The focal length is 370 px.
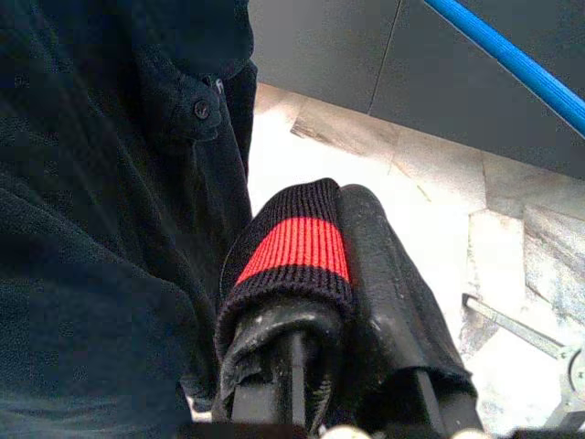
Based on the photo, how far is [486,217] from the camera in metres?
0.94

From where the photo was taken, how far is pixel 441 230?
0.91 meters

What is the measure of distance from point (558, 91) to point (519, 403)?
2.484 ft

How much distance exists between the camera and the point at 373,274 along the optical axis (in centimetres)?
6.0

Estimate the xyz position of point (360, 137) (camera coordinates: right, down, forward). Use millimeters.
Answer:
(203, -224, 1076)

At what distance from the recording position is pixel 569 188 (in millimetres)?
995

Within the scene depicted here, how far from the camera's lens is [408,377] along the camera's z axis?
2.55 inches

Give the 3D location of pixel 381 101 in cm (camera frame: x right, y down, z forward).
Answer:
(19.1, -23.7, 77.6)

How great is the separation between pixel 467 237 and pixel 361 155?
35.2cm

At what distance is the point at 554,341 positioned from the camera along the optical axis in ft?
1.89

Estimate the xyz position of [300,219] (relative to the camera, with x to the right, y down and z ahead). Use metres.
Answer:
(0.002, 0.001, 0.067)

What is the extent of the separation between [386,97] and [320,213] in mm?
760

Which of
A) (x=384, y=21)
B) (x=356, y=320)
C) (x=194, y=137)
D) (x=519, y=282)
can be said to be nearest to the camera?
(x=356, y=320)

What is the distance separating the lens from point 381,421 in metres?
0.07

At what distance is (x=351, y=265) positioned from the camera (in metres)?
0.06

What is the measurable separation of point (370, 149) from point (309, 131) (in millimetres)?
186

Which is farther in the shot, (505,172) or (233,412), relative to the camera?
(505,172)

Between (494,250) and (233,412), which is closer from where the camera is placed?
(233,412)

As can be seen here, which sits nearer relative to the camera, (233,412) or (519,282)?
(233,412)

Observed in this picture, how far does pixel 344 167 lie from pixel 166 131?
33.43 inches

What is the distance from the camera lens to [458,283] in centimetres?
83.4

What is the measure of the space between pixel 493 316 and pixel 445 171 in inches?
16.29

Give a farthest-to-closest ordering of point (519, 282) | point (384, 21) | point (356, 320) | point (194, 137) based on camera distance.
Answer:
point (519, 282) → point (384, 21) → point (194, 137) → point (356, 320)
